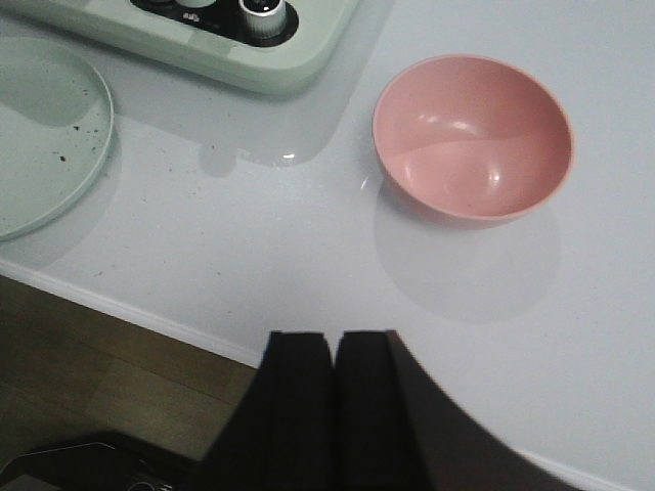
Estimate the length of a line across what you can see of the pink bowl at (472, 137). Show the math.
Physical size ≈ 13.2 cm
Opposite edges: (386, 87), (556, 188)
Size in the image = √((556 - 386)² + (188 - 87)²) = 198 px
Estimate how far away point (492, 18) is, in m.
0.473
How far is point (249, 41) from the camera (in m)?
0.366
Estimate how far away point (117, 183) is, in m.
0.382
